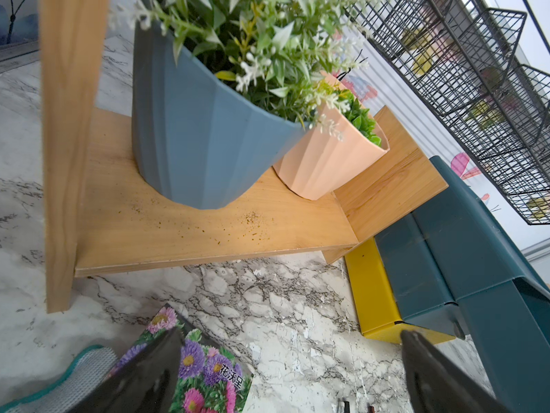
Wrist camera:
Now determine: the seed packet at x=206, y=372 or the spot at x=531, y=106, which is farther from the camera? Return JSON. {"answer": "spot at x=531, y=106"}
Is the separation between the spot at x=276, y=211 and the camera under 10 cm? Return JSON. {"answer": false}
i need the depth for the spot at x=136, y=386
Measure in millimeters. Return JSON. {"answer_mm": 75}
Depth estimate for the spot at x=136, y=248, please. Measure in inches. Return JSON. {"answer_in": 6.9}
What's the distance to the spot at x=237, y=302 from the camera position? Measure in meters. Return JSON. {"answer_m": 0.277}
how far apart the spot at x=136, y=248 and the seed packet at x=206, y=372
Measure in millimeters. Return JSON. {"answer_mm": 120}
